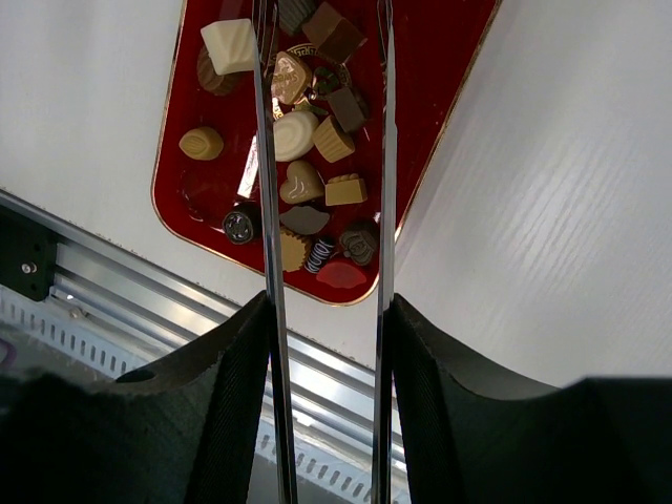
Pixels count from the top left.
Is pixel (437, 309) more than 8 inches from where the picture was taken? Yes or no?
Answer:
yes
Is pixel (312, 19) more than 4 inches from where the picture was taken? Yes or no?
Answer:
yes
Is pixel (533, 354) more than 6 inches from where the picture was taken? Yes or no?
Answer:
yes
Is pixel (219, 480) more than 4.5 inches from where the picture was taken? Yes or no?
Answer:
no
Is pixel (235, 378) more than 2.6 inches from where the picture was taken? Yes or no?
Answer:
yes
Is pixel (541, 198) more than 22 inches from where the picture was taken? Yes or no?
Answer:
no
